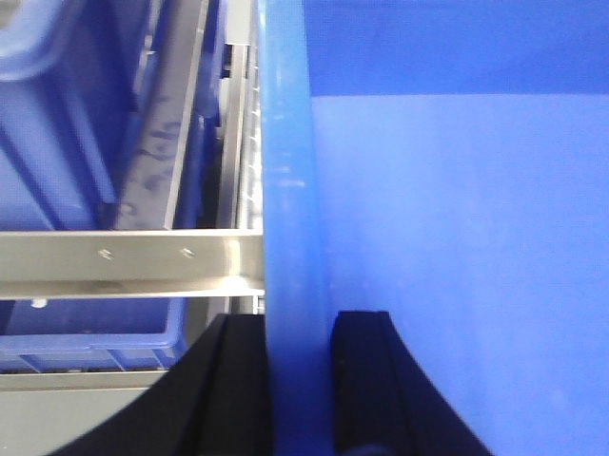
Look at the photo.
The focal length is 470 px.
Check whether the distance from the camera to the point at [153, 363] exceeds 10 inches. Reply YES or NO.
YES
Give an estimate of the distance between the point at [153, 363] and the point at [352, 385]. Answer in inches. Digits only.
28.5
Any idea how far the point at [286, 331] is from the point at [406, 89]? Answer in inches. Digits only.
9.6
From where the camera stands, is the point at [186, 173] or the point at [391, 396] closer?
point at [391, 396]
